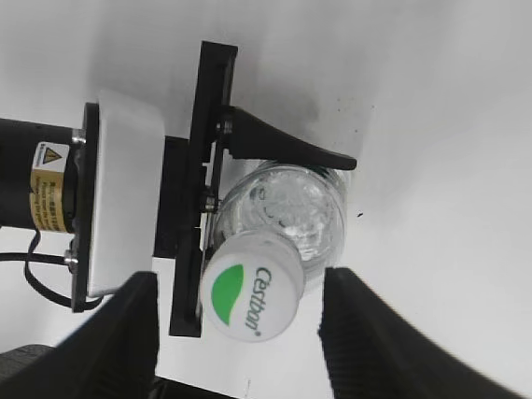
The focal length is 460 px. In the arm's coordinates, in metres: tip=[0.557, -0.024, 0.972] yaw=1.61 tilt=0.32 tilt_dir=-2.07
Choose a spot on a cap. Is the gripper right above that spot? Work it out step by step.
Cap: pixel (252, 287)
Going straight down, the gripper lands at: (256, 276)
Gap right in the image ≈ -0.001 m
Gap up in the image ≈ -0.003 m
Image right, in the arm's axes = (cos(yaw), sin(yaw)) = (cos(1.61), sin(1.61)) = (-0.039, 0.999)
Image up, in the arm's axes = (-sin(yaw), cos(yaw)) = (-0.999, -0.039)
Move = gap right × image right + gap up × image up = -0.001 × (-0.039, 0.999) + (-0.003) × (-0.999, -0.039) = (0.003, -0.001) m
Goal = tip + move = (0.557, -0.024) + (0.003, -0.001) = (0.560, -0.025) m
Distance to move = √(0.003² + (-0.001)²) = 0.003 m
Lined up (within 0.02 m)? 0.003 < 0.02, so yes
